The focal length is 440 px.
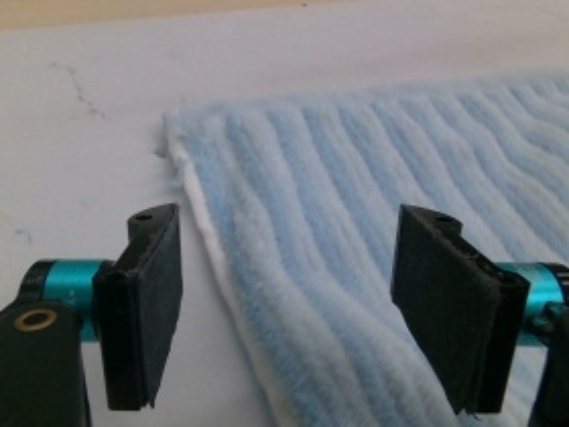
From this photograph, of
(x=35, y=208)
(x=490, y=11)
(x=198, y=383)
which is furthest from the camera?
(x=490, y=11)

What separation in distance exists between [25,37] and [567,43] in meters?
0.340

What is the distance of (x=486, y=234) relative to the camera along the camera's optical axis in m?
0.188

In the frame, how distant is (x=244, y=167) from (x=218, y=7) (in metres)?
0.123

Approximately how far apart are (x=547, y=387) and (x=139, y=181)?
0.137m

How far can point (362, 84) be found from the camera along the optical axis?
0.234m

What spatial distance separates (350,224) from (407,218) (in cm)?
7.5

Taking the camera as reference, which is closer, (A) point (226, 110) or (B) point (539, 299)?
(B) point (539, 299)

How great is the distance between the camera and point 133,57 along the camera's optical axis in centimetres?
20.5

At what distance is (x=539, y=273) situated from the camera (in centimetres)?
8.0

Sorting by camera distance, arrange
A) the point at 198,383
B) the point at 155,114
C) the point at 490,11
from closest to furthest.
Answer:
the point at 198,383, the point at 155,114, the point at 490,11

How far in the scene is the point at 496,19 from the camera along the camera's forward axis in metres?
0.320

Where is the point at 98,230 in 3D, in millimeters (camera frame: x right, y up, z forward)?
(-64, -6, 146)

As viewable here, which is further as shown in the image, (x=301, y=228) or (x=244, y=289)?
(x=301, y=228)

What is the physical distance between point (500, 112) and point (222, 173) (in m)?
0.163

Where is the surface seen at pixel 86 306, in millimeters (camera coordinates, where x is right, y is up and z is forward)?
(-33, -15, 71)

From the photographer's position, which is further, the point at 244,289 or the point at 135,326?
the point at 244,289

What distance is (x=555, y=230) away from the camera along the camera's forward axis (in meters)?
0.199

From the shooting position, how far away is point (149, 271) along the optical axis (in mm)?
72

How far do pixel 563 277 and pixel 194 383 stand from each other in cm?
9.4

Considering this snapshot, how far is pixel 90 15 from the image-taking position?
0.218 meters

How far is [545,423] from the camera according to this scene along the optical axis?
71mm

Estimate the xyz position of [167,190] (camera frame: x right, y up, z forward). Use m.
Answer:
(-0.044, 0.009, 0.163)
